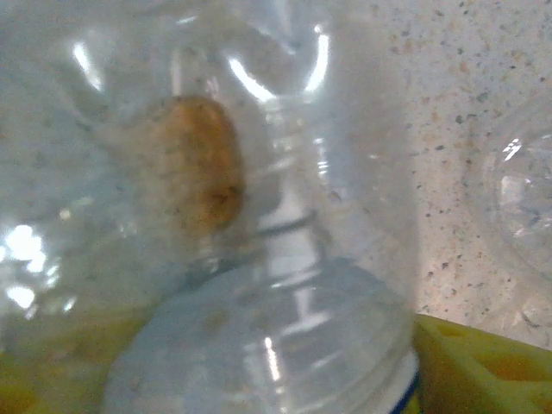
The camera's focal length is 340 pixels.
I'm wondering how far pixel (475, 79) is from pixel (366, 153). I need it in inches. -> Around 1.8 inches.
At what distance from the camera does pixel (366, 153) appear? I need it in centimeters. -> Looks like 10.1 centimeters.
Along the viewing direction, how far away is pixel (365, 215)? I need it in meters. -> About 0.105 meters.
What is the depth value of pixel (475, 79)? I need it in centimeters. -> I'd say 10.8 centimeters.
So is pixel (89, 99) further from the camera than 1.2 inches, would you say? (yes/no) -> Yes
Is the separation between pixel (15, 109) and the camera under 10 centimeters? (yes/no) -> Yes
